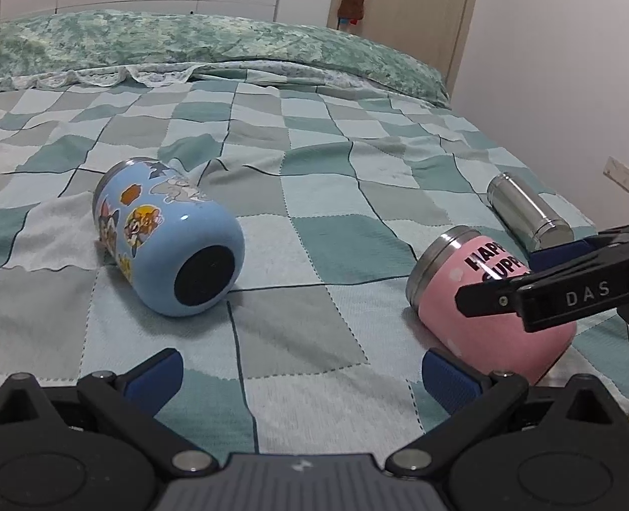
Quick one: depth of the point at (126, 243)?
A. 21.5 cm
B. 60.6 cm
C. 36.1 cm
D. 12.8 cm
A. 21.5 cm

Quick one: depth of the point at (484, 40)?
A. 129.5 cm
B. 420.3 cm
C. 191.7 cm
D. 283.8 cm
C. 191.7 cm

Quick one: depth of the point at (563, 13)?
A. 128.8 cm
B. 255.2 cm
A. 128.8 cm

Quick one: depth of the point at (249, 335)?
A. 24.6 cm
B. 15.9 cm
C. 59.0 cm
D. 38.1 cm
A. 24.6 cm

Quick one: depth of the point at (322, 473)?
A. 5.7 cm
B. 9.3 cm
A. 5.7 cm

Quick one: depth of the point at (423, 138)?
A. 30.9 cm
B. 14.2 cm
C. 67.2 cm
C. 67.2 cm

